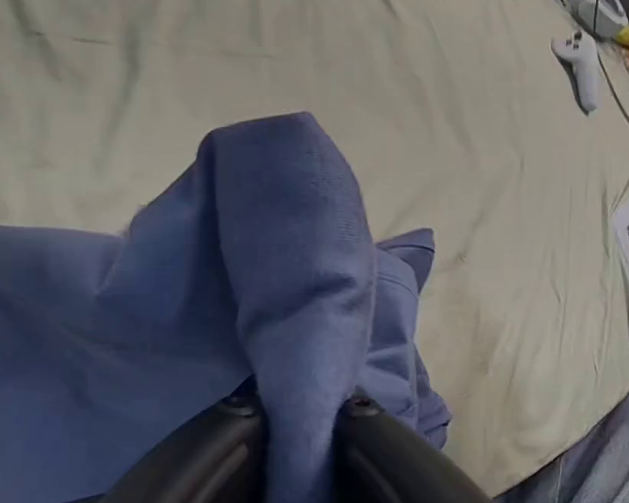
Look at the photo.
1. For this image, determine the depth of pixel [555, 220]. Tell me briefly.
38.5cm from the camera.
2. Using depth, how far is pixel [451, 107] from pixel [30, 6]? Tell me briefly.
It comes to 34.6cm.
3. Compute the depth of pixel [451, 107] in camera coordinates. Tell me briefly.
Its depth is about 36.0cm.
4. Pixel [36, 293] and pixel [30, 6]: how much farther off is the second one? Tell me briefly.
I'd say 4.7cm.
5. Depth to pixel [440, 250], please. Tell me briefly.
It's 30.8cm away.
6. Can you tell how far pixel [58, 423] is from the camera? Tell me briefly.
17.2cm, roughly.
7. For this image, is pixel [165, 479] less than 2.8cm away from the camera?
No
